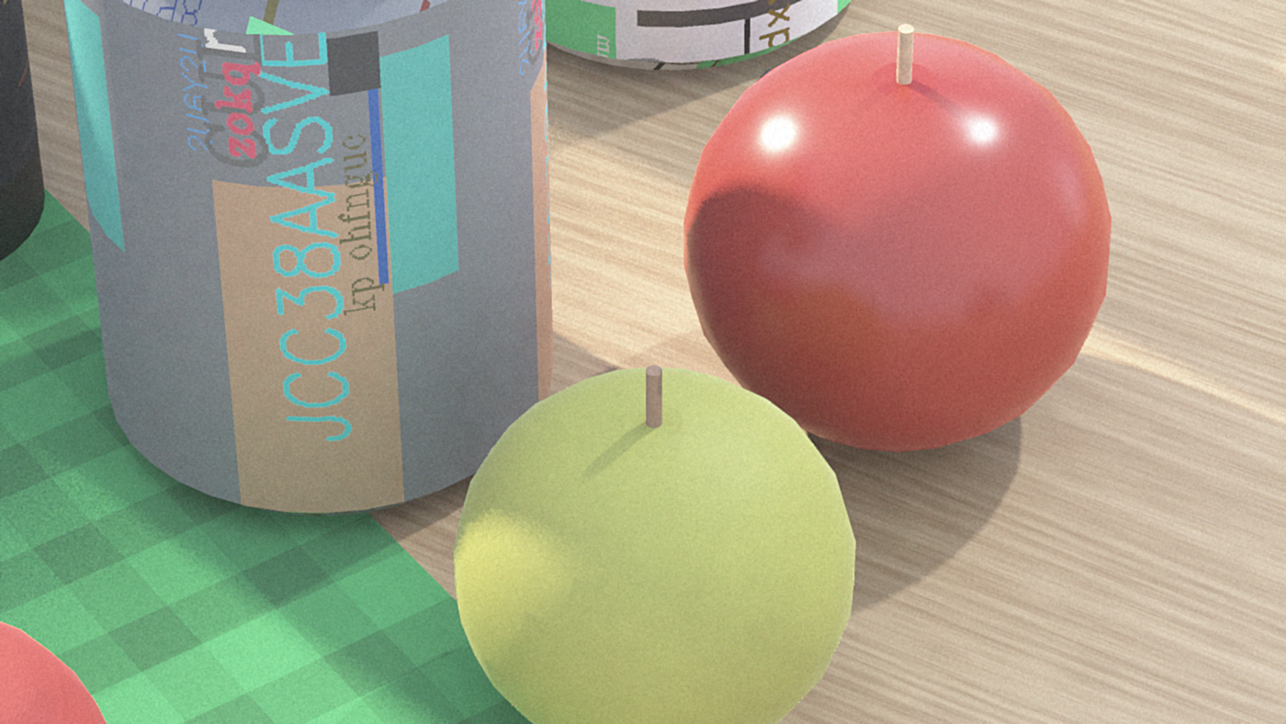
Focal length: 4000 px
Q: What's the depth of the spot at column 728, row 611 in this frame?
A: about 23.3 in
Q: Any idea how far the spot at column 728, row 611 is from the spot at column 753, row 487?
A: about 0.8 in
Q: Give the depth of the spot at column 504, row 93 relative to the camera.
A: about 24.9 in
Q: How far off is the spot at column 753, row 487 from whoever took this picture?
A: about 23.5 in
Q: From where this photo was taken, how far away is the spot at column 1008, row 253?
A: about 25.4 in
Q: Tell me how far it is between the spot at column 276, row 71 and the spot at column 1206, row 459.
A: about 7.1 in
